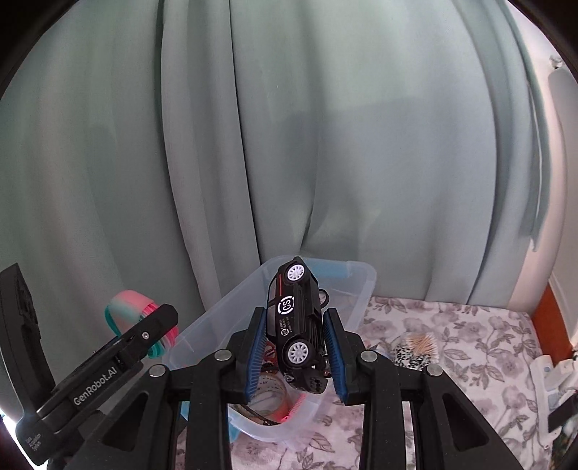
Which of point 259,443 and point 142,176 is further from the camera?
point 142,176

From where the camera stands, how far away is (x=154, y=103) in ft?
0.863

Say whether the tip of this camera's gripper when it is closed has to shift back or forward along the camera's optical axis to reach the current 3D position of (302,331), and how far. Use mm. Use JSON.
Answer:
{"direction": "back", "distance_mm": 35}

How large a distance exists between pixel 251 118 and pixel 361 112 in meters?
0.195

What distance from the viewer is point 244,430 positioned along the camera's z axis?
145 millimetres

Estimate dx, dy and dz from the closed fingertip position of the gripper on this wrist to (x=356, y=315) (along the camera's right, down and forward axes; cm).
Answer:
(7.7, 3.7, 12.8)

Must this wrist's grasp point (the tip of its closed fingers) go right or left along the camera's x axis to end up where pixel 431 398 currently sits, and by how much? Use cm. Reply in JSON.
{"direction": "right", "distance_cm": 4.3}

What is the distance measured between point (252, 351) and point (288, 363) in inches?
0.73

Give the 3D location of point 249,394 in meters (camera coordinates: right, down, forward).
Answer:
(-0.014, 0.047, 0.064)

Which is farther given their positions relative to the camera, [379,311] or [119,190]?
[379,311]

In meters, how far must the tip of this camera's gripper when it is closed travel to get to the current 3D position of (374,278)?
0.223

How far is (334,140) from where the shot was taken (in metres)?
0.327

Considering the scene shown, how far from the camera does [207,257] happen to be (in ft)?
1.184

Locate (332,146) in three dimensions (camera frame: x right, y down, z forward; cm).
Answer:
(6.6, -18.0, 33.5)

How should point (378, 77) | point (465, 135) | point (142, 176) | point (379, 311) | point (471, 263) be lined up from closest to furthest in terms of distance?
point (465, 135) → point (378, 77) → point (142, 176) → point (471, 263) → point (379, 311)

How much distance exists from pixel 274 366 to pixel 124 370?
0.934ft

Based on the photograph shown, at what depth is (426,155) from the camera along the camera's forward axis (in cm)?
29.2

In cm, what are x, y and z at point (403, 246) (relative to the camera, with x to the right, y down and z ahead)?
(21.6, -1.7, 39.5)

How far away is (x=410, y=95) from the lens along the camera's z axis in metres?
0.254

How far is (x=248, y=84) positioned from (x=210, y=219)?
0.265 meters

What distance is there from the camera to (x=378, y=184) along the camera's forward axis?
0.346 metres

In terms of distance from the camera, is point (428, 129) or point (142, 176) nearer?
point (428, 129)

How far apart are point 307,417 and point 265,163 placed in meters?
0.392

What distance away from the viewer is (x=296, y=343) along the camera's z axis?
0.091 meters

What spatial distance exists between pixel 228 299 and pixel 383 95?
41.3 cm

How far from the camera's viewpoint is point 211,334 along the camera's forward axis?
0.304 meters

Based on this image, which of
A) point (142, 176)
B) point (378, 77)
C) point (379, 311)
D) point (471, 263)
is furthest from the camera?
point (379, 311)
